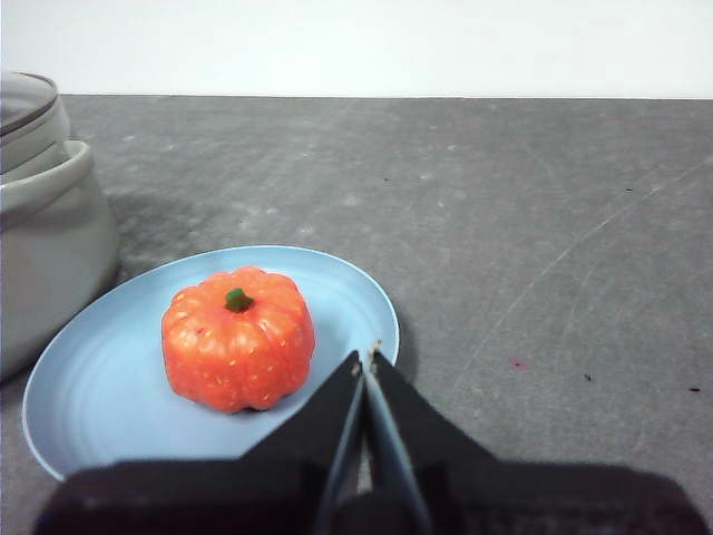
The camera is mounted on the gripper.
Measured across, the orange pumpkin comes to 7.4 centimetres.
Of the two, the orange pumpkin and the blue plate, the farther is the blue plate.
